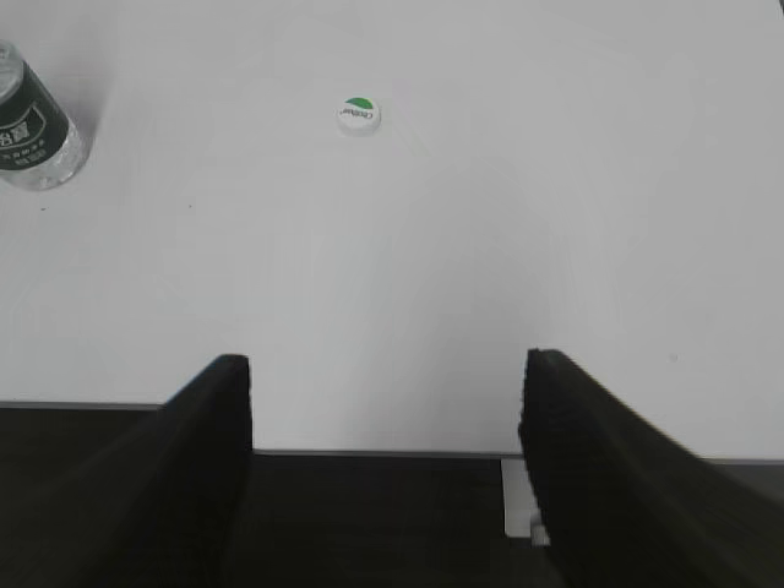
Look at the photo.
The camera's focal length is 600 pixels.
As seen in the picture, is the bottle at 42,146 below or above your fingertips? Above
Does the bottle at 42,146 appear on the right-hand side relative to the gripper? No
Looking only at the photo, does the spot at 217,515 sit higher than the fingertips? No
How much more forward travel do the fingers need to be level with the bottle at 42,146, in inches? 11.3
